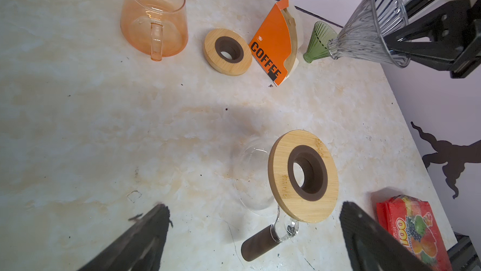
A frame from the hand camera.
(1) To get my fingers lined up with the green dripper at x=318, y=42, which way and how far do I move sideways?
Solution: right by 0.160 m
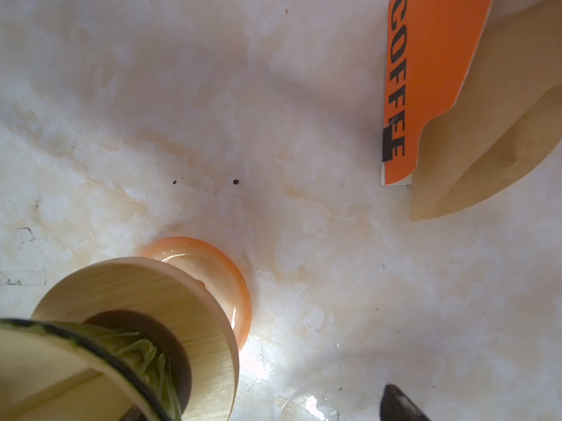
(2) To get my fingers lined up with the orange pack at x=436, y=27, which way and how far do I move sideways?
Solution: right by 0.080 m
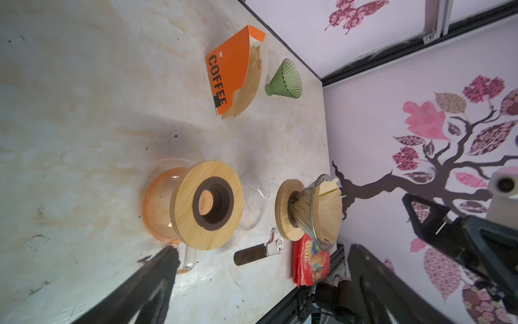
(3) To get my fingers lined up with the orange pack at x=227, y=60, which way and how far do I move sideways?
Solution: left by 0.057 m
